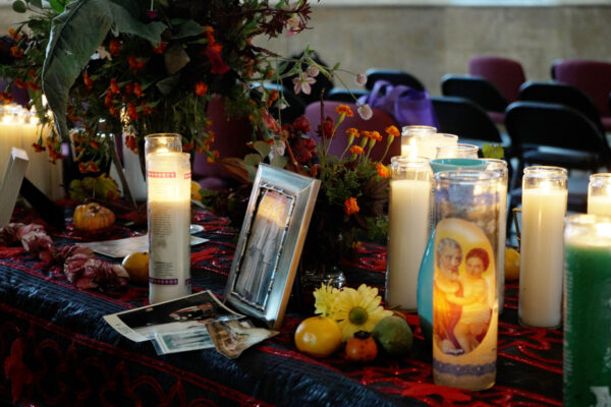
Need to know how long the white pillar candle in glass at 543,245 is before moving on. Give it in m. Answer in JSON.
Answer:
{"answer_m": 0.19}
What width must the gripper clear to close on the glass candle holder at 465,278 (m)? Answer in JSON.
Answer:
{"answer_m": 0.06}
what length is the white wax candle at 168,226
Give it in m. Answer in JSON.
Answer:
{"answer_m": 0.18}
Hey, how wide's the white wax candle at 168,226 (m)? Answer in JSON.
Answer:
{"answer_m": 0.05}
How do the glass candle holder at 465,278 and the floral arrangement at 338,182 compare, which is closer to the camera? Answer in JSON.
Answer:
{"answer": "glass candle holder"}
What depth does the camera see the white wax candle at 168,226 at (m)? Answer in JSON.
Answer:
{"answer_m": 1.66}
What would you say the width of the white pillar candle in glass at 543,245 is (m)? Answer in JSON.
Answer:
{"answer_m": 0.05}
